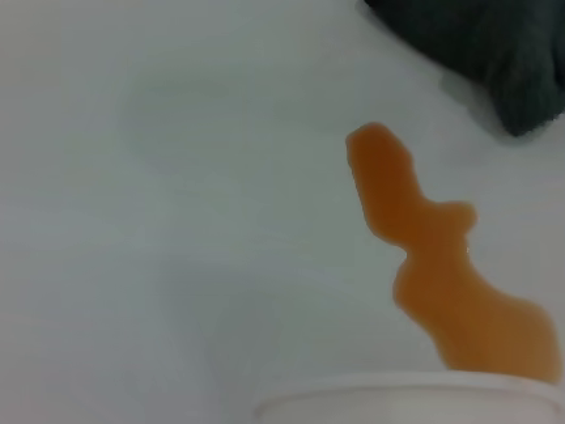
<question>i need the depth for the spot at (100, 13)
In centimeters, please. Use a full sentence.</question>
<answer>Measured from the camera, the spot at (100, 13) is 32.0 centimeters away.</answer>
<question>What's the distance from my viewpoint to the spot at (220, 380), in centimeters? Use a full sentence.</question>
<answer>The z-distance from the camera to the spot at (220, 380) is 24.1 centimeters.</answer>
<question>Estimate the camera's range to the spot at (385, 204). In centimeters, please. Use a full sentence.</question>
<answer>The spot at (385, 204) has a depth from the camera of 27.2 centimeters.</answer>
<question>How much distance separates the camera from the spot at (169, 198), in centimeters? Use a full sentence.</question>
<answer>The spot at (169, 198) appears at a camera distance of 27.5 centimeters.</answer>
<question>Tell me if the spot at (247, 185) is nearer to the camera than 12 centimeters. Reply YES or NO.</question>
<answer>NO</answer>
<question>At what distance from the camera does the spot at (521, 143) appear, in centimeters? Use a full sentence.</question>
<answer>The z-distance from the camera to the spot at (521, 143) is 28.4 centimeters.</answer>
<question>Estimate the real-world distance between the spot at (521, 143) and the spot at (100, 13). In centimeters, please. Use a full sentence.</question>
<answer>The distance from the spot at (521, 143) to the spot at (100, 13) is 17.0 centimeters.</answer>
<question>Estimate how far from the lens the spot at (288, 170) is. In centimeters, please. Use a full sentence.</question>
<answer>Measured from the camera, the spot at (288, 170) is 28.0 centimeters away.</answer>
